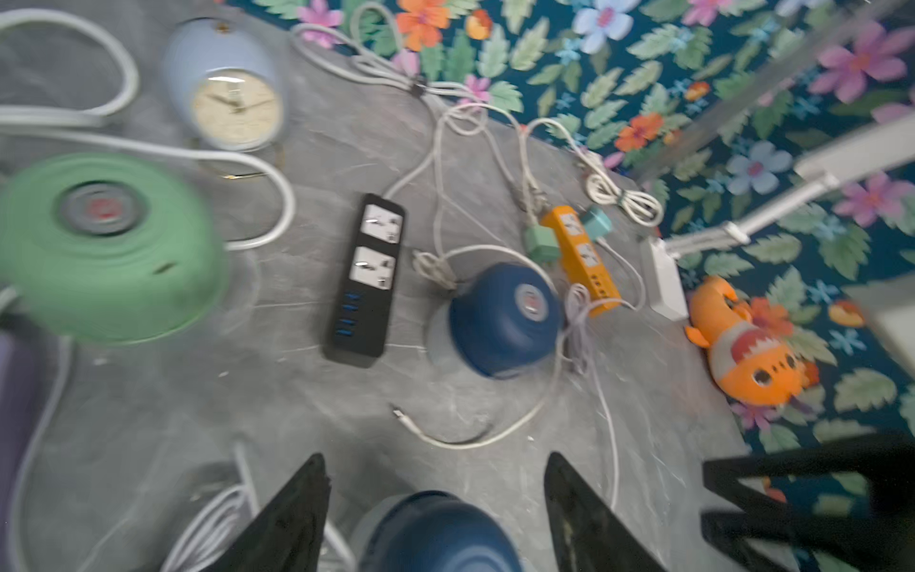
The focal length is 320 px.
to point at the round grey button at [100, 207] how must the gripper move in left right and up down
[inches] Round it.
Answer: I'd say 6 in to the left and 2 in up.
Measure the sideways offset of the orange power strip at [583, 265] from the jaws. [inches] Round it.
Answer: Approximately 8 in to the right.
left or right of the gripper, the black power strip at [360, 316]?
Answer: It's left for the black power strip at [360, 316].
Tell me the distance from the viewpoint to the orange power strip at [583, 265]. [inches] Round it.
Answer: Estimated at 18 in.
would 5.2 in of forward travel leave the gripper short of the black power strip at [360, 316]
Yes or no?
Answer: Yes.
